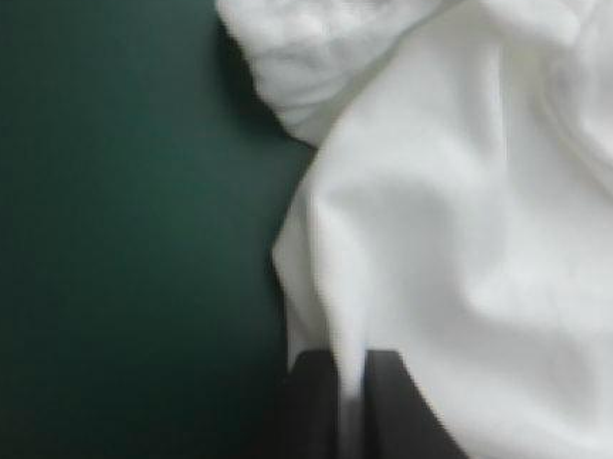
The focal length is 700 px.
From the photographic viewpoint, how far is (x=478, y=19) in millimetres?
138

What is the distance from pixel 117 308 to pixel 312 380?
49 millimetres

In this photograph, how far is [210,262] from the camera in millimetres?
138

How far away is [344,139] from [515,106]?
0.122 ft

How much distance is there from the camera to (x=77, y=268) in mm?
135

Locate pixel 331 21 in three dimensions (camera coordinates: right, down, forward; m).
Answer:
(0.005, -0.040, 0.133)

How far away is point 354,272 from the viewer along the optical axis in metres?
0.128

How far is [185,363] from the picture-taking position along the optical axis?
13.5 cm

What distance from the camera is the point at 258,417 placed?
0.135 metres

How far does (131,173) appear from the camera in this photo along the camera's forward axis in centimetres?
13.9

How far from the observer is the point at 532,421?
0.425 feet

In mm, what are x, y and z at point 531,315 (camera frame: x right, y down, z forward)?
(42, 16, 131)

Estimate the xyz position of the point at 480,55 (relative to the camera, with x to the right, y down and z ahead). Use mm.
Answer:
(35, -35, 138)

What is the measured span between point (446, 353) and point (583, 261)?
1.38 inches

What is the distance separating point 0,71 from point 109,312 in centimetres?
5.1

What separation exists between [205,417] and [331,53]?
2.88 inches

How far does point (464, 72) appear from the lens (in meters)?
0.138

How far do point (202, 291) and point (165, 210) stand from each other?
0.017m
